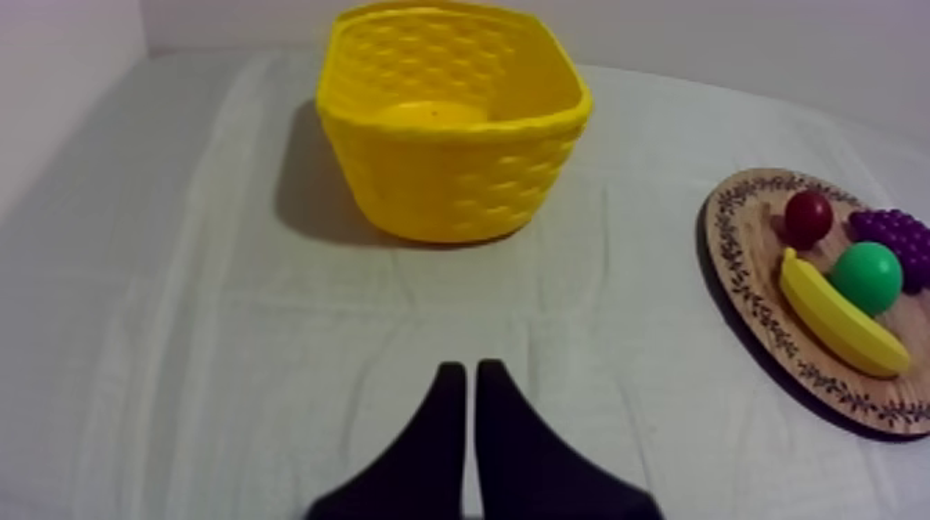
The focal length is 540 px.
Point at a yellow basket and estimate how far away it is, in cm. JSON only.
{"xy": [453, 96], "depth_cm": 53.3}
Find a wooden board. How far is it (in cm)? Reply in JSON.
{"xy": [886, 403], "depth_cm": 31.4}
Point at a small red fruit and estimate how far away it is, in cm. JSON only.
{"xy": [808, 213], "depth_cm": 42.0}
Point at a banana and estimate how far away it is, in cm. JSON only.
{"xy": [850, 332], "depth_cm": 33.3}
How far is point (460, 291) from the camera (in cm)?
37.4
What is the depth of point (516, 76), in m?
0.487
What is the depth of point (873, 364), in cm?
32.6
